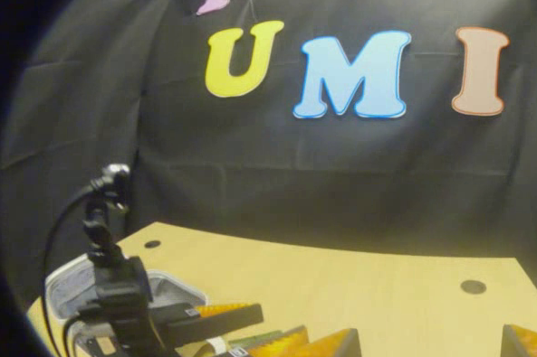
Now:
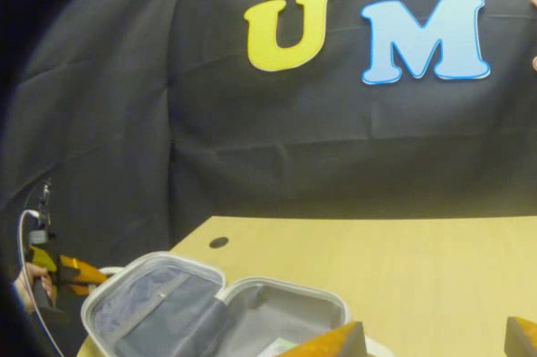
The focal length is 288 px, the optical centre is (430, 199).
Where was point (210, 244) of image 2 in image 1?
[145, 244]
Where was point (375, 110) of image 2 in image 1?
[300, 142]
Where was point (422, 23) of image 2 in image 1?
[350, 61]
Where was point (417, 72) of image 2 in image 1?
[339, 109]
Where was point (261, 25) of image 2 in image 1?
[219, 52]
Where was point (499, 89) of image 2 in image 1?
[414, 129]
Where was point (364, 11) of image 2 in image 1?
[304, 46]
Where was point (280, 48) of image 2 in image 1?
[230, 76]
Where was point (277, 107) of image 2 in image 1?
[222, 131]
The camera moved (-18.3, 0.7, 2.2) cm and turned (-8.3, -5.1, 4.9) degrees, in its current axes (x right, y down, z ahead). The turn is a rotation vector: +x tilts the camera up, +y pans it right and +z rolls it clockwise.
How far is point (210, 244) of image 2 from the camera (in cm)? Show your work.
Match in image 1: (145, 244)
Lens distortion: too large to triangulate
Depth ≈ 55.4 cm
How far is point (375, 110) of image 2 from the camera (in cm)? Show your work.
Match in image 1: (300, 142)
Lens distortion: too large to triangulate
Depth ≈ 73.9 cm
